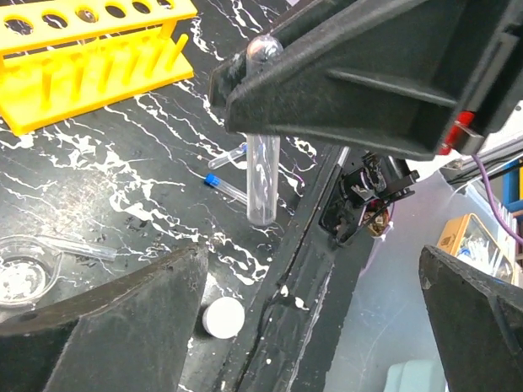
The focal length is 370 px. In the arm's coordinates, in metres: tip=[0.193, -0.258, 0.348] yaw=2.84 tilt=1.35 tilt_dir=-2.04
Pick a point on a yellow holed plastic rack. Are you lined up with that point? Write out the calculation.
Yellow holed plastic rack: at (76, 83)
Where the gripper would land if lowered vertically: (128, 321)
Offset right in the image ~ -0.110 m
Offset up in the image ~ 0.247 m
Image right, in the arm's axes = (cos(yaw), sin(yaw)) = (cos(2.84), sin(2.84)) = (-0.955, 0.297)
Image up, in the arm's axes = (-sin(yaw), cos(yaw)) = (-0.297, -0.955)
Move = offset right * image right + offset up * image up = -0.110 * (-0.955, 0.297) + 0.247 * (-0.297, -0.955) = (0.032, -0.269) m
Goal = tip + move = (0.193, -0.258) + (0.032, -0.269) = (0.225, -0.527) m
Length of the move = sqrt(0.032**2 + (-0.269)**2) = 0.271 m
Lined up (within 0.02 m)? 0.271 >= 0.02, so no
